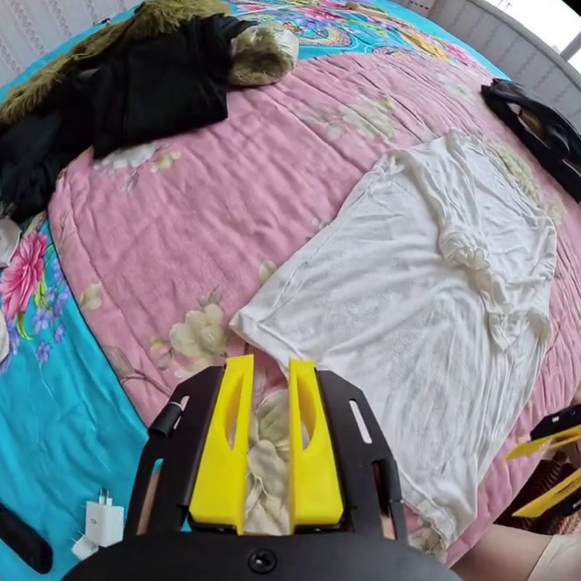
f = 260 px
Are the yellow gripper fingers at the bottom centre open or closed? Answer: open
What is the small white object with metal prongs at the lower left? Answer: a plug adapter
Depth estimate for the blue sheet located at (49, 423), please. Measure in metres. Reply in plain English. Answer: Along the camera's viewing axis, the blue sheet located at (49, 423) is 0.194 m out.
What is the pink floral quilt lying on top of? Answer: a bright blue floral sheet
